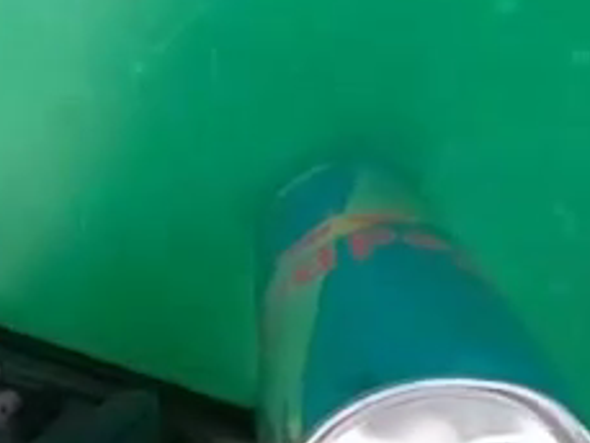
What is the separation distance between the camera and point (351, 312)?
132mm

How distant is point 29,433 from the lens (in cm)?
22.2

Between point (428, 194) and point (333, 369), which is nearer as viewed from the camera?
point (333, 369)

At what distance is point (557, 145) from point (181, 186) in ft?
0.355

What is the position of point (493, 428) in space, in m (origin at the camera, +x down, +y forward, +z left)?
(0.029, 0.112, -0.027)

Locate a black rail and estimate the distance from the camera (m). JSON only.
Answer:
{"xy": [27, 392], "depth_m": 0.231}

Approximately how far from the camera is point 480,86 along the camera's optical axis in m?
0.234

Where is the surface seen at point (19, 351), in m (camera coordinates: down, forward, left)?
(0.037, 0.238, 0.078)

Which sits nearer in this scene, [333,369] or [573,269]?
[333,369]

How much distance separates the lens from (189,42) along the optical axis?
227 mm

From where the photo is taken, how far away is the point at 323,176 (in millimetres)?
224

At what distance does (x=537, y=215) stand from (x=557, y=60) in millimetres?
45

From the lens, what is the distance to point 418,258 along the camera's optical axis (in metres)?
0.148

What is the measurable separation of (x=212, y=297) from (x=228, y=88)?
0.060 m

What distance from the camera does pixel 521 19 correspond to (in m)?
0.230

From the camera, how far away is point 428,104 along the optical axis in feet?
0.769
